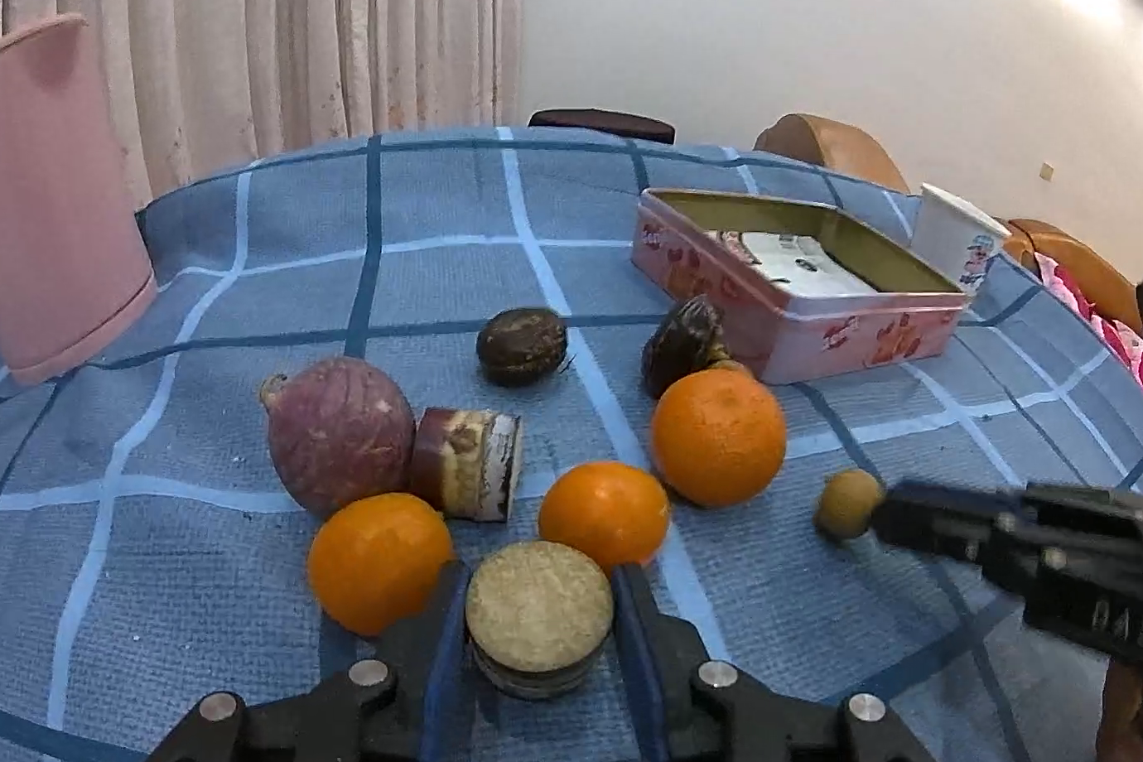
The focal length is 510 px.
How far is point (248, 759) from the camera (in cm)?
6.0
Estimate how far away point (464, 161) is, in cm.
34.0
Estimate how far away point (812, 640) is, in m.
0.13
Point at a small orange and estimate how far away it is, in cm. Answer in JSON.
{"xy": [377, 557], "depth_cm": 11.9}
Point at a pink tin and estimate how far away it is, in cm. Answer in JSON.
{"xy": [814, 321], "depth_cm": 20.3}
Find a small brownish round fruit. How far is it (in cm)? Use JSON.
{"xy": [846, 504], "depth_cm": 14.9}
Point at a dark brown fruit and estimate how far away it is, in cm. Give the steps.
Position in the image: (524, 344)
Endpoints: (476, 346), (566, 346)
Apparent span = 566 - 476 = 90 px
True span ≈ 3.6 cm
Depth = focal length × true span / apparent span = 510 × 3.6 / 90 = 20.4 cm
